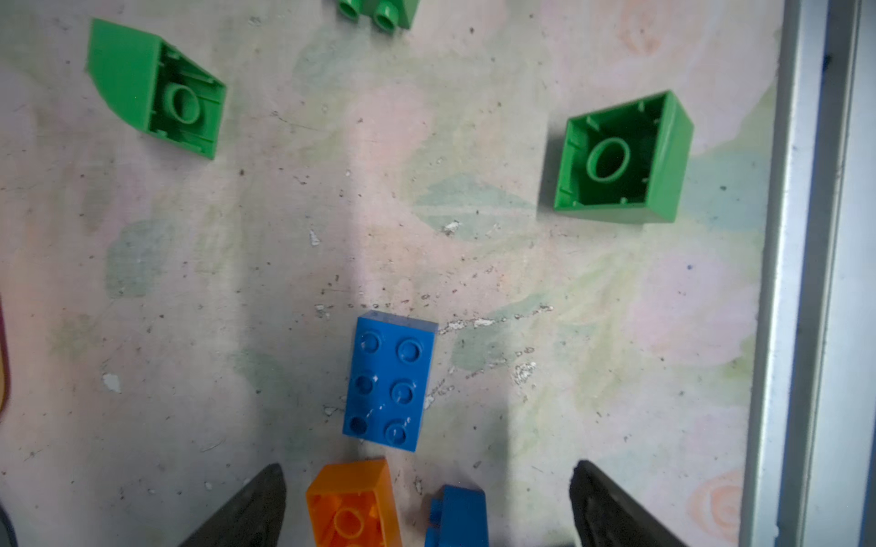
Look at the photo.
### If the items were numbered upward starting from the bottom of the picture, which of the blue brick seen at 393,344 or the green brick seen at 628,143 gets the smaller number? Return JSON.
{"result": "the blue brick"}

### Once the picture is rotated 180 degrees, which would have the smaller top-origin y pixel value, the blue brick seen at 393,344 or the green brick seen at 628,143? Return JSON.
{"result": "the blue brick"}

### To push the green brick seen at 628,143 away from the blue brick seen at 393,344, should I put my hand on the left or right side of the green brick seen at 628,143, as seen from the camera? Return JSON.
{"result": "left"}

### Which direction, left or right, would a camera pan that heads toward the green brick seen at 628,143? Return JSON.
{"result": "right"}

